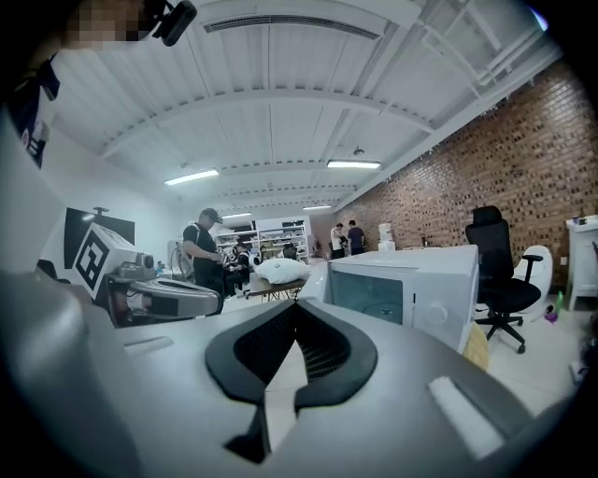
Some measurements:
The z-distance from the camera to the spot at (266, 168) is 3.0 m.
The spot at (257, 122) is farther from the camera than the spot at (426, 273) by 1.6 m.
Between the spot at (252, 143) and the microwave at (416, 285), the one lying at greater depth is the spot at (252, 143).
